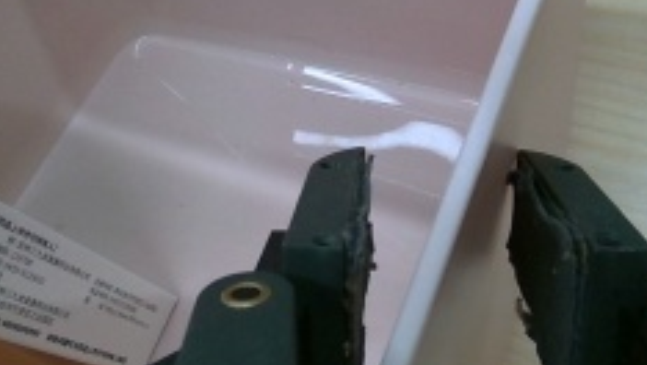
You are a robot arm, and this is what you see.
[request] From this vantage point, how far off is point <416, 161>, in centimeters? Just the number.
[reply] 21.1
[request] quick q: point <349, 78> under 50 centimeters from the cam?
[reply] Yes.
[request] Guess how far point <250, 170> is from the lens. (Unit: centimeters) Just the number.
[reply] 23.0
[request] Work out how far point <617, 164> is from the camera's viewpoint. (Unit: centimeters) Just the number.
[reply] 19.2
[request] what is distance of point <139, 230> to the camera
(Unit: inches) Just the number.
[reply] 9.2
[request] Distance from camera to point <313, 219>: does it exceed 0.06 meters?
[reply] Yes.
